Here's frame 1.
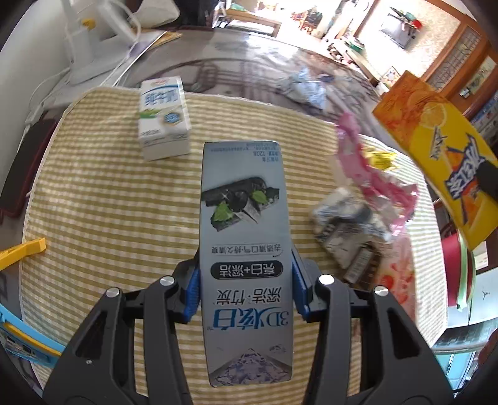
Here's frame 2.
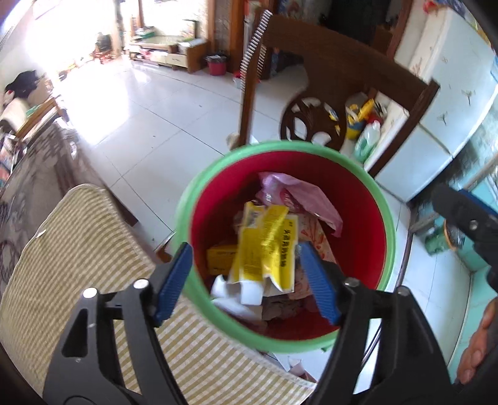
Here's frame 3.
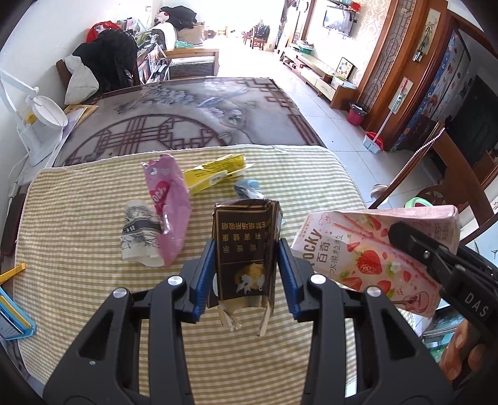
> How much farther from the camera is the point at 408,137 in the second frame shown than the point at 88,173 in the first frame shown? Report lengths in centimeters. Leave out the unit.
11.1
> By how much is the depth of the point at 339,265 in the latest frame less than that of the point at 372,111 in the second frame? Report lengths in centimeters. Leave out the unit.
112.8
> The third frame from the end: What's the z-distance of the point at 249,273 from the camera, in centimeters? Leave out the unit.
8.9
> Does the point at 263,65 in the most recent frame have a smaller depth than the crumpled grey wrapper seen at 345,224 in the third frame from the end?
No.
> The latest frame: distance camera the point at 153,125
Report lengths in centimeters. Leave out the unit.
40.2
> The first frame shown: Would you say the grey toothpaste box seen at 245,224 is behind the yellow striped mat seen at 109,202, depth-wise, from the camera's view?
No.
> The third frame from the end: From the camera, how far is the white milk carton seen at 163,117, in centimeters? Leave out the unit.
17.2
